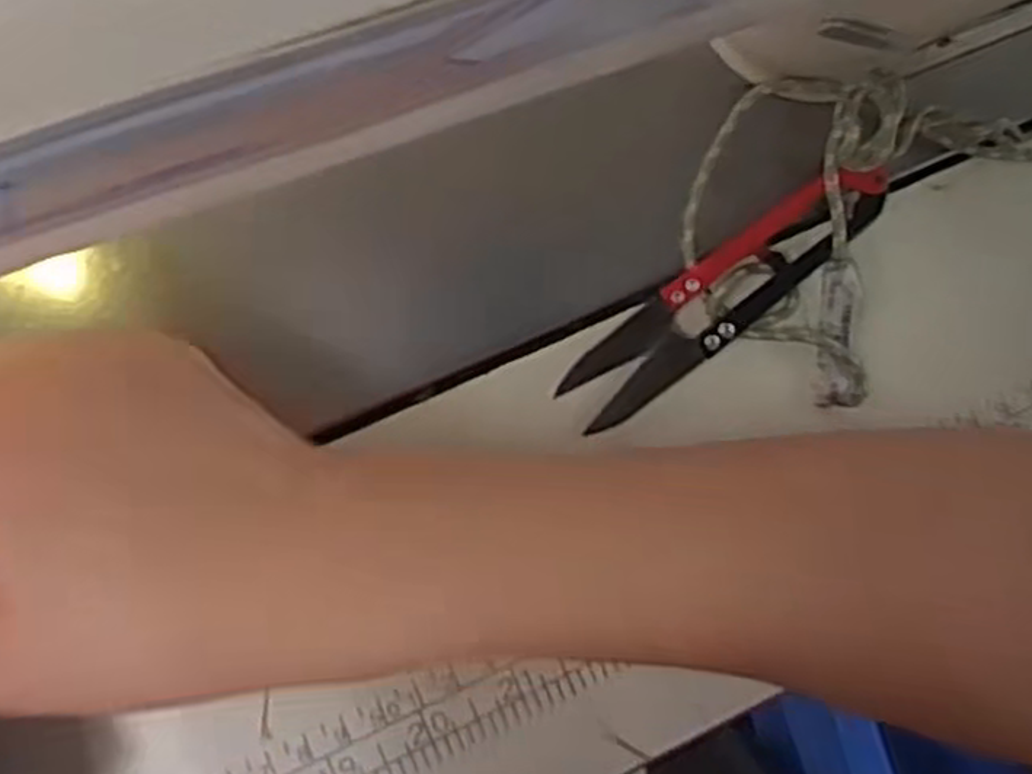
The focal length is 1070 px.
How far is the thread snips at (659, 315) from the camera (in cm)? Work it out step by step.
Opposite edges: (582, 433), (884, 197)
Actual size ≈ 10.4 cm
Size in pixels = √((884 - 582)² + (433 - 197)²) = 383 px
Depth = focal length × actual size / size in pixels = 1070 × 10.4 / 383 = 29.1 cm
